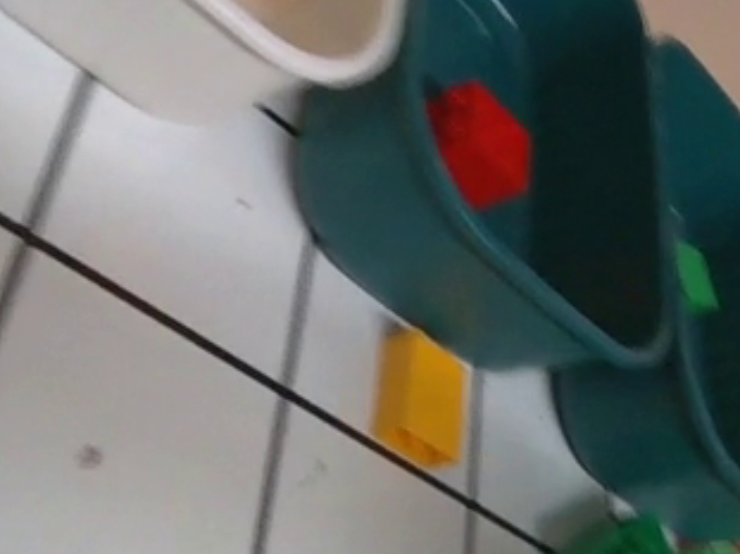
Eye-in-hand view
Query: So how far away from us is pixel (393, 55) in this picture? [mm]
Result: Roughly 299 millimetres.
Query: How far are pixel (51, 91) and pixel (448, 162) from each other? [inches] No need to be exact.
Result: Roughly 7 inches.
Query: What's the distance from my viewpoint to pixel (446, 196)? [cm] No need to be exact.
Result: Roughly 29 centimetres.
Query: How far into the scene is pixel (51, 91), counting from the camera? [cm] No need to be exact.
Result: Roughly 26 centimetres.
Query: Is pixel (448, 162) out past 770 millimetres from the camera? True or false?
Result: False.
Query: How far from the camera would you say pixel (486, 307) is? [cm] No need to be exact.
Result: Roughly 34 centimetres.
